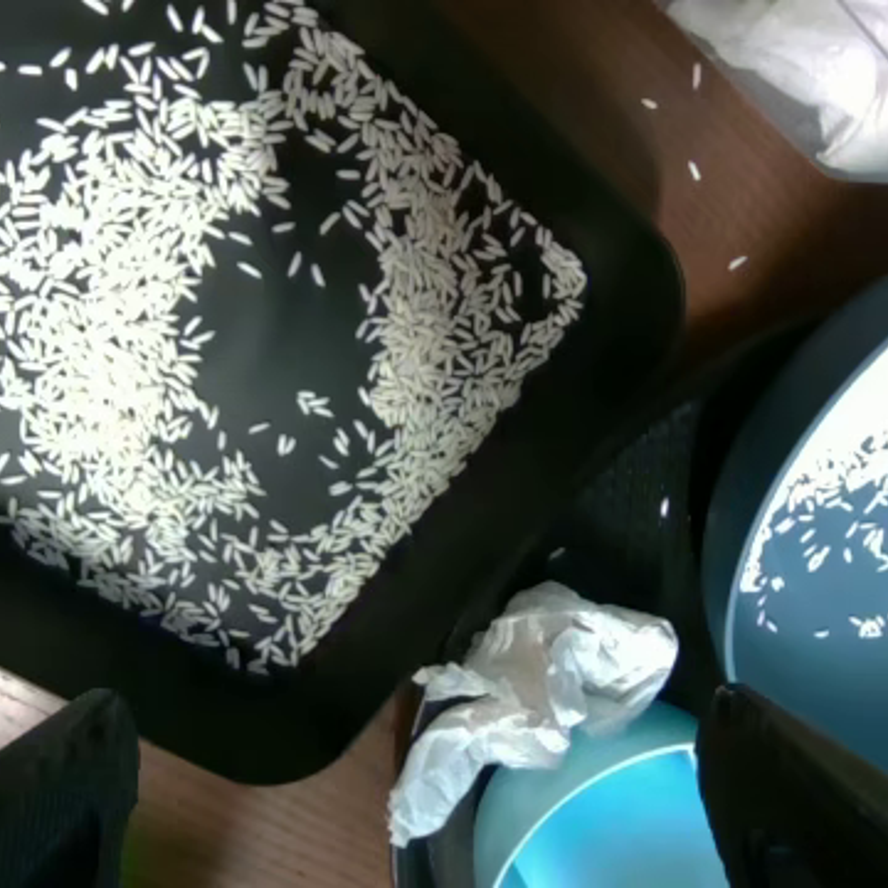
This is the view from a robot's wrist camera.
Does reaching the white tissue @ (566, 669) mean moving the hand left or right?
It's right for the white tissue @ (566, 669).

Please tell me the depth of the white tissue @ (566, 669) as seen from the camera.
The camera is 0.240 m from the white tissue @ (566, 669).

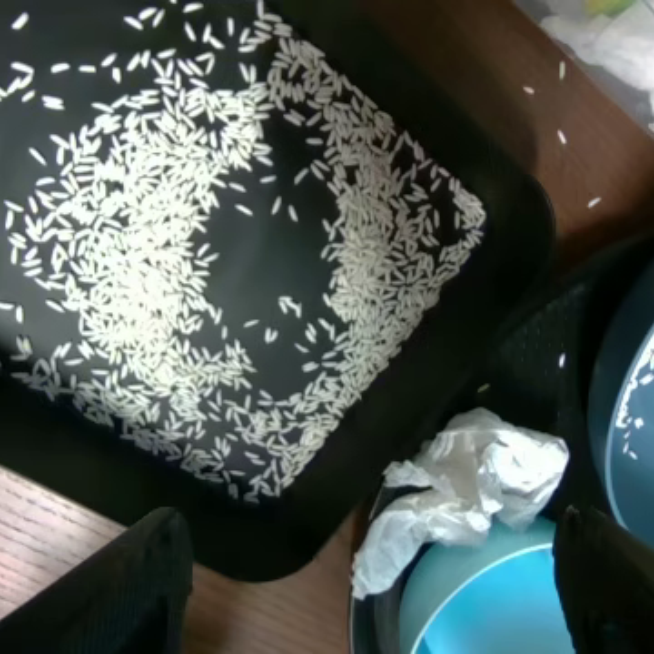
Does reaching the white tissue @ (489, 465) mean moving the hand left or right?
It's right for the white tissue @ (489, 465).

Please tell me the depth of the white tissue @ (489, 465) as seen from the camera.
The camera is 0.245 m from the white tissue @ (489, 465).

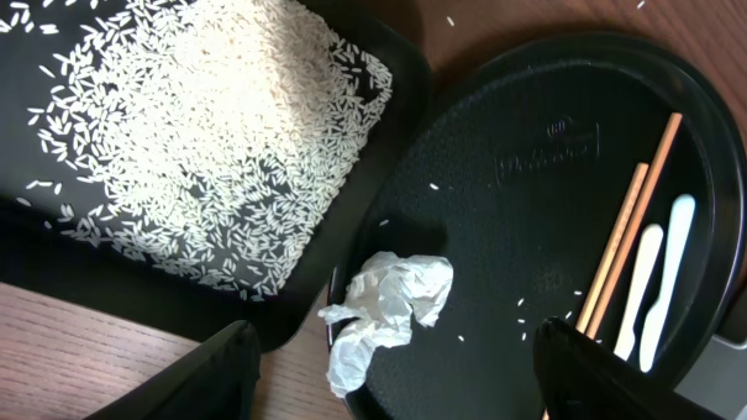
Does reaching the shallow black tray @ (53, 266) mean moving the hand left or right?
It's left for the shallow black tray @ (53, 266).

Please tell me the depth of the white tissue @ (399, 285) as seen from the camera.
The camera is 0.239 m from the white tissue @ (399, 285).

